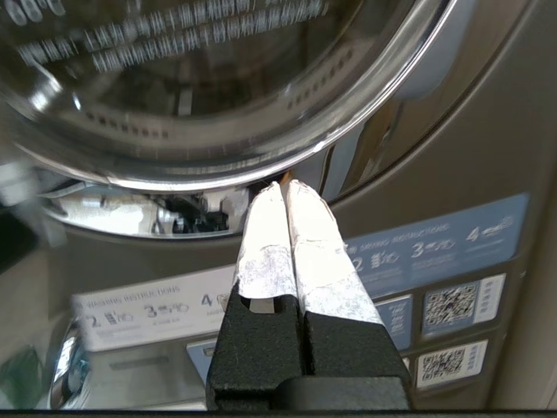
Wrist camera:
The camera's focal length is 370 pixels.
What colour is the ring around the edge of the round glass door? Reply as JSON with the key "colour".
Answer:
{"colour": "silver"}
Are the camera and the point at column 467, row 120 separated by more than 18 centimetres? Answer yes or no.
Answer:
yes
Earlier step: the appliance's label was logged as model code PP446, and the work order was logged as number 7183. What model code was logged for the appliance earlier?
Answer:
Model code PP446
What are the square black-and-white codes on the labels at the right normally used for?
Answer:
They are normally scanned with a phone or reader to open a link or get information.
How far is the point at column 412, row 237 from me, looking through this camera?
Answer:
About 40.3 centimetres from the camera.
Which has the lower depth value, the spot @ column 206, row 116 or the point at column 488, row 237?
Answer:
The spot @ column 206, row 116 is the nearer one.
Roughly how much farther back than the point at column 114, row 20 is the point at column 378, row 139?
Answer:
Something like 7.7 centimetres.
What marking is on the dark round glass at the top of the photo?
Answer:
It has lines of pale printed text on it.
